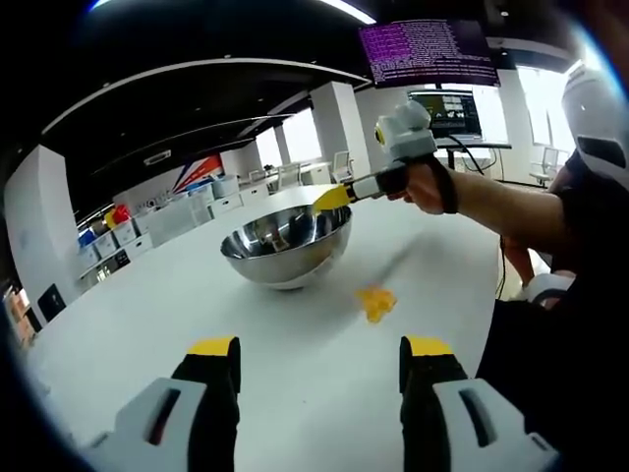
**Depth-wise, how much farther is the surface at [366, 253] than the surface at [234, 401]?
(A) 1.032m (B) 0.458m (C) 0.305m (D) 0.687m**
C

**What's the z-distance of the surface at [285, 294] from the camera?
(A) 0.306m (B) 0.632m (C) 1.307m**
A

**In this picture, how far from the camera is the surface at [323, 170]?
(A) 1.641m (B) 3.273m (C) 6.528m**
B

**Which is further into the scene, the surface at [377, 158] or the surface at [345, 269]?
(A) the surface at [345, 269] (B) the surface at [377, 158]**
B

